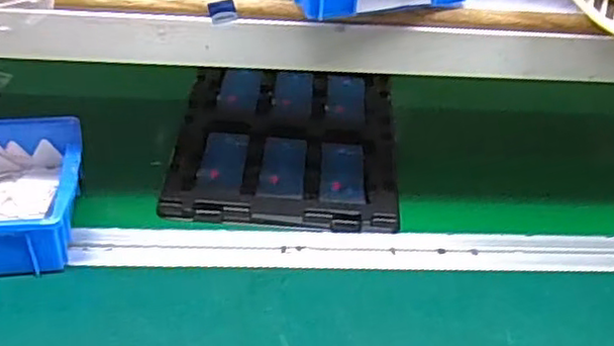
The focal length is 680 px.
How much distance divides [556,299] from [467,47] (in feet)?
0.77

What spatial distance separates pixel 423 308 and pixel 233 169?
0.23 meters

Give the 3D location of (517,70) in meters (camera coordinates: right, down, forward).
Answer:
(0.158, -0.077, 0.498)

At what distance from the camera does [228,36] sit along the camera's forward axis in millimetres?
476

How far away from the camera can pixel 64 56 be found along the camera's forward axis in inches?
18.85

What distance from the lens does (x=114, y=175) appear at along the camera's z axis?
80.5cm

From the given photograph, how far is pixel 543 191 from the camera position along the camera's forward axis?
1081 mm

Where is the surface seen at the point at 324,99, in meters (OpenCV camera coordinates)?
(0.021, -0.082, 0.743)

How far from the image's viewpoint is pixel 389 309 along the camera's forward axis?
1.801ft

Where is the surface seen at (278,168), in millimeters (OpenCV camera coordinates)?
(-27, -5, 659)

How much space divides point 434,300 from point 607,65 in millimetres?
231

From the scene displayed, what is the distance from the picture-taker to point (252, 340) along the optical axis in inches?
20.43

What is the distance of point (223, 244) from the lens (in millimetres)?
595

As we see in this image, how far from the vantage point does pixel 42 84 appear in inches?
29.76

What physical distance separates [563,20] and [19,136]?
46.6 centimetres

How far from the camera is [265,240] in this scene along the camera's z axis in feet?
1.98
